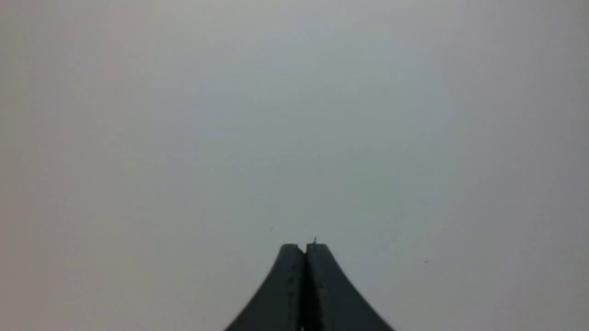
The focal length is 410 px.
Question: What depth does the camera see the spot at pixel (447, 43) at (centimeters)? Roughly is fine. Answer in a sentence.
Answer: The distance between the lens and the spot at pixel (447, 43) is 32 cm.

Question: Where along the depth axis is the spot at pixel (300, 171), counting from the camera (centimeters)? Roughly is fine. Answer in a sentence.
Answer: The estimated depth of the spot at pixel (300, 171) from the camera is 32 cm.

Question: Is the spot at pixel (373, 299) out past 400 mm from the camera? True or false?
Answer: false

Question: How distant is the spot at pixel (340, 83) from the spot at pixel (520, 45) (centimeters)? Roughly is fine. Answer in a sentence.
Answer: As the crow flies, the spot at pixel (520, 45) to the spot at pixel (340, 83) is 14 cm.

